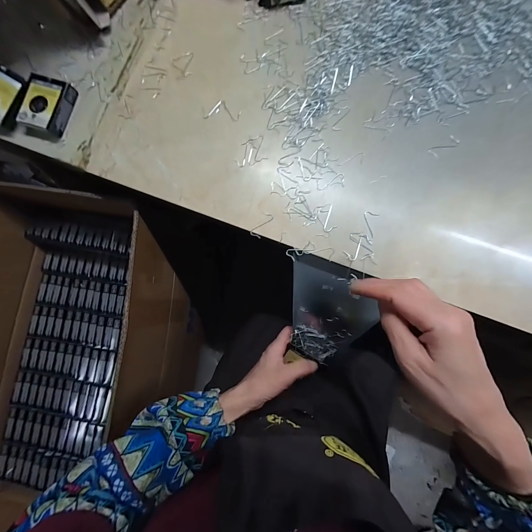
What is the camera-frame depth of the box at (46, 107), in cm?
33.3
